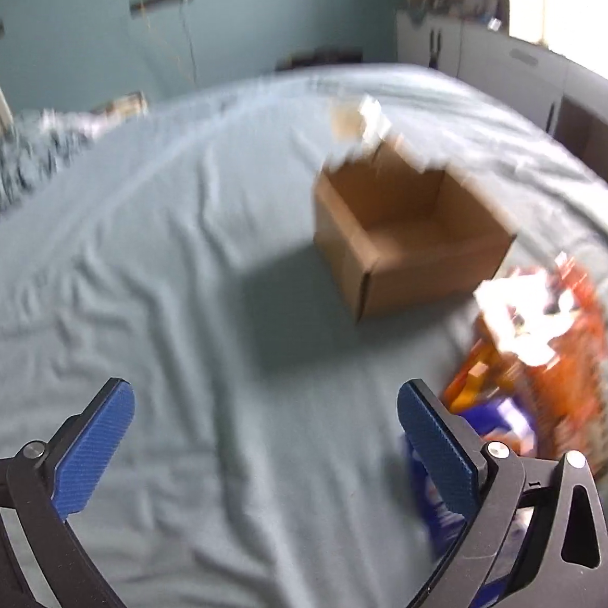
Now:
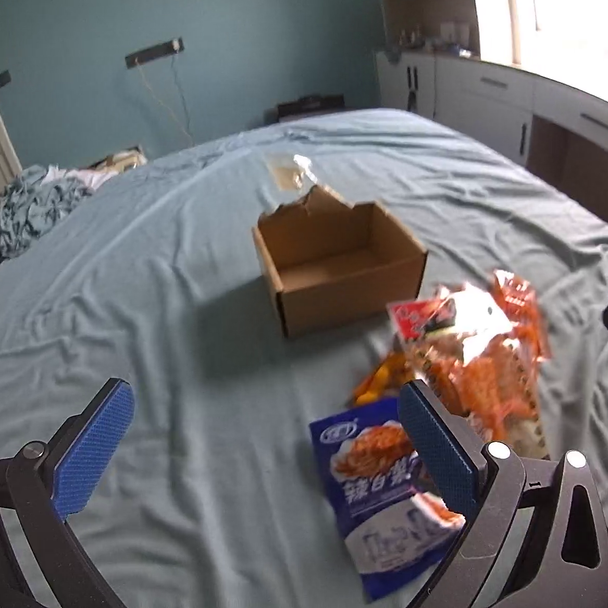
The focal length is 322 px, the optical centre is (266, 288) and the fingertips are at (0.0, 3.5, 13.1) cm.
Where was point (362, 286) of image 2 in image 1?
[452, 265]
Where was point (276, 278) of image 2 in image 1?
[364, 248]
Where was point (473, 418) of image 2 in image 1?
[568, 421]
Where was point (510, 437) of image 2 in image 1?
[584, 441]
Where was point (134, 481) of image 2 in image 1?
[176, 511]
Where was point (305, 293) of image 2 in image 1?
[393, 268]
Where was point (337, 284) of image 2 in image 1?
[421, 259]
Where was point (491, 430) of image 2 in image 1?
[577, 434]
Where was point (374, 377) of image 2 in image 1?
[467, 376]
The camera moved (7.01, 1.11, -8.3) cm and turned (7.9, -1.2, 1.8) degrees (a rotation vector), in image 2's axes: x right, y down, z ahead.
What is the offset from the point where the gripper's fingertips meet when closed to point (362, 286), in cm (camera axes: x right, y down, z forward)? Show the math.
Match in image 1: (452, 265)
Lens distortion: too large to triangulate
Depth by eye ≈ 33.2 cm
Right of the camera ≈ 10.2 cm
Down from the camera ≈ -0.2 cm
From the fingertips = (right, down, depth) − fingertips = (10.2, -0.2, 33.2) − (0.0, 3.5, 13.1) = (10.2, -3.7, 20.1) cm
Between the fingers? no
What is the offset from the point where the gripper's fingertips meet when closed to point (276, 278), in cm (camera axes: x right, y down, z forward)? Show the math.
Match in image 1: (364, 248)
Lens distortion: small
Without the rotation = (364, 248) rotated by (-7.9, 1.2, -1.8) degrees = (370, 289)
Parallax in x = 370 − 276 = 94 px
Pixels from centre = 370 − 266 = 104 px
Depth = (focal length × move right − pixels from centre × move ahead) ÷ parallax = (322 × 7.01 − 104 × (-8.3)) ÷ 94 = (2257.22 − (-863.2)) ÷ 94 = 3120.42 ÷ 94 = 33.2 cm
Right of the camera = (x − centre x) × depth ÷ focal length = (276 − 266) × 33.2 ÷ 322 = 1.0 cm
Down from the camera = (y − centre y) × depth ÷ focal length = (278 − 288) × 33.2 ÷ 322 = -1.0 cm
From the fingertips = (right, down, depth) − fingertips = (1.0, -1.0, 33.2) − (0.0, 3.5, 13.1) = (1.0, -4.5, 20.1) cm
Between the fingers? no
